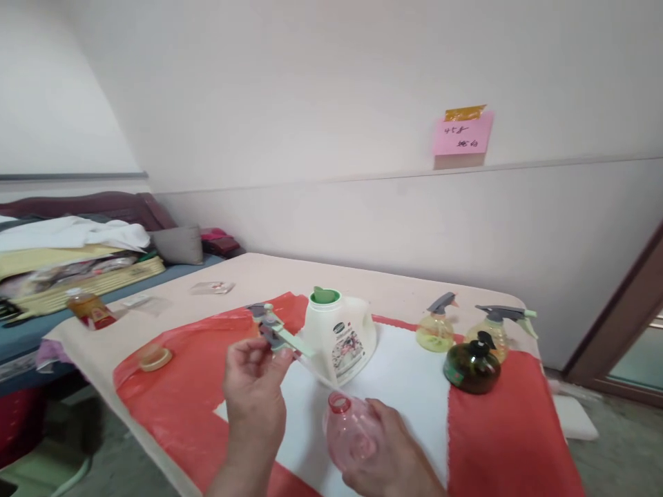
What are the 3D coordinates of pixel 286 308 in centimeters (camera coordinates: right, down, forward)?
(-14.5, 25.8, 69.6)

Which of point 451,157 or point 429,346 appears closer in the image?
point 429,346

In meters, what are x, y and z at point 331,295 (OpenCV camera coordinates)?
(-0.001, 0.106, 0.372)

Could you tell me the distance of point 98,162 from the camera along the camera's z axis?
1.377m

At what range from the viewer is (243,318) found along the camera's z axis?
2.111 feet

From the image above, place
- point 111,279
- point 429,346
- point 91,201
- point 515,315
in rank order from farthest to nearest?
point 91,201, point 111,279, point 429,346, point 515,315

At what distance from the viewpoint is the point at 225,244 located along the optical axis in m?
1.293

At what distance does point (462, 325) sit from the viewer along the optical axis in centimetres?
60.3

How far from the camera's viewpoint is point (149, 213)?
141.7 centimetres

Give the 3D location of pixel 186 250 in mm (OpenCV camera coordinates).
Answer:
(-767, 16, 1142)

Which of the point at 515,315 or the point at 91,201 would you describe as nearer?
the point at 515,315

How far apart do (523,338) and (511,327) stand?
40 mm

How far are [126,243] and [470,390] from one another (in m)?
1.367

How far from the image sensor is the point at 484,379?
15.75 inches

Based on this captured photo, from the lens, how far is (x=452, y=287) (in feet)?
2.450

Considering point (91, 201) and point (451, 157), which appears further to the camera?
point (91, 201)

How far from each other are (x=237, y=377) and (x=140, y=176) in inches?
75.48

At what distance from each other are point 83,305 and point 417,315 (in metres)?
1.006

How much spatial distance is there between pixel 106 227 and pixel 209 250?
0.465 metres

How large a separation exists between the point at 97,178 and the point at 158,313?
141.3 centimetres

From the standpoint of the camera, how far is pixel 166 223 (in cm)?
149.7

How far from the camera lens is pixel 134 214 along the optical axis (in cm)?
138.5

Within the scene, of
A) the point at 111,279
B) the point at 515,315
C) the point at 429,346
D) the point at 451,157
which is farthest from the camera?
the point at 111,279
